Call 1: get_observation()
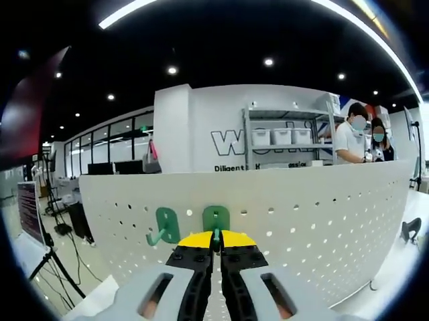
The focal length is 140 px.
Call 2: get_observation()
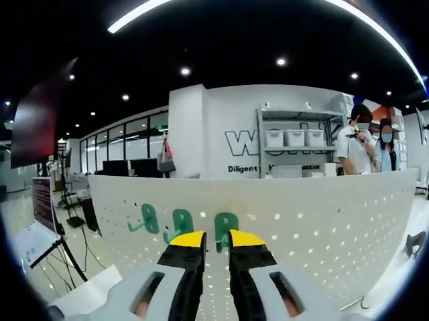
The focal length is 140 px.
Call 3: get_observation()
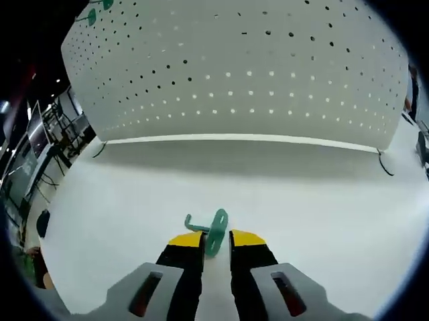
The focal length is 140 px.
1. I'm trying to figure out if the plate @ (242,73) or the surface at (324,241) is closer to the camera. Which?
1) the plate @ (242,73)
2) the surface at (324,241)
2) the surface at (324,241)
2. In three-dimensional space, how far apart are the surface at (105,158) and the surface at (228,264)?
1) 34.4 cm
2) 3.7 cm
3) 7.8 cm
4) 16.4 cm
1) 34.4 cm
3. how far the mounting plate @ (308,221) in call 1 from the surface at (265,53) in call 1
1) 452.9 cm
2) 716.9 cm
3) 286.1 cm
3) 286.1 cm
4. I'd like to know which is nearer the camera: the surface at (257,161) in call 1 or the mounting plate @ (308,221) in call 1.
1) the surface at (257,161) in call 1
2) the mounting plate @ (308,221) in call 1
2) the mounting plate @ (308,221) in call 1
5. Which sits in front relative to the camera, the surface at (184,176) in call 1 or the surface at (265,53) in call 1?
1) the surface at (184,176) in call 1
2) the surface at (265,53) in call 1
1) the surface at (184,176) in call 1
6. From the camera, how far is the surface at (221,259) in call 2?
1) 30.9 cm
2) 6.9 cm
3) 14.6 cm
3) 14.6 cm
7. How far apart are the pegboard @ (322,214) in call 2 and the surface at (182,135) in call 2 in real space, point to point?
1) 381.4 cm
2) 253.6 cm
2) 253.6 cm
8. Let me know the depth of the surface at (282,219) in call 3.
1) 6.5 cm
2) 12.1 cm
2) 12.1 cm
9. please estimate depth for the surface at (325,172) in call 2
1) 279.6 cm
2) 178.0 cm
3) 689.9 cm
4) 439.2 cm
2) 178.0 cm
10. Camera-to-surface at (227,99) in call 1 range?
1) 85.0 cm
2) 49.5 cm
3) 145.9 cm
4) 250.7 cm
4) 250.7 cm
